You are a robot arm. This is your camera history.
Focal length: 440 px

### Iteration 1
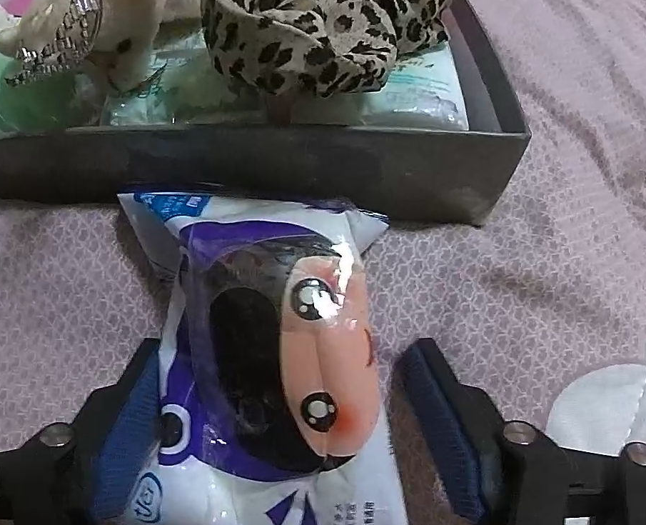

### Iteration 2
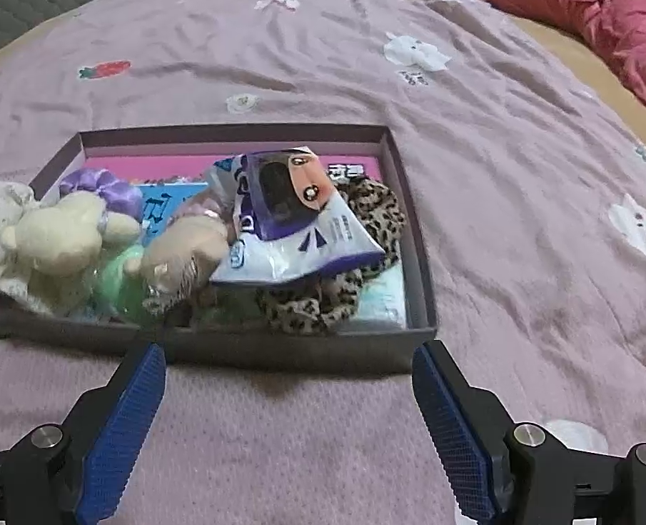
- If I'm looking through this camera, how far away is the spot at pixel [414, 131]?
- 40.9cm
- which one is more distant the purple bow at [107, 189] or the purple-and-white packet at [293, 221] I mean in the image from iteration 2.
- The purple bow
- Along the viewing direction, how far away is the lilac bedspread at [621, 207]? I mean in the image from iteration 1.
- 15.4cm
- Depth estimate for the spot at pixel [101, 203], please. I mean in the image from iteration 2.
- 24.0cm
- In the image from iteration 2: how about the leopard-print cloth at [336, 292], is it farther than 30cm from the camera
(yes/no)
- No
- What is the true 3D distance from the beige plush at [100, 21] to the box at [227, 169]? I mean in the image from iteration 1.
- 5.4cm
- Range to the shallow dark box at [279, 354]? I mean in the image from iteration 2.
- 22.4cm
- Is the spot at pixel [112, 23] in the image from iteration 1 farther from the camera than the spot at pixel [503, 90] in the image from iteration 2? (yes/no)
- No
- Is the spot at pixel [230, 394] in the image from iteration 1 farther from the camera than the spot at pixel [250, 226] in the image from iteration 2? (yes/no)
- No
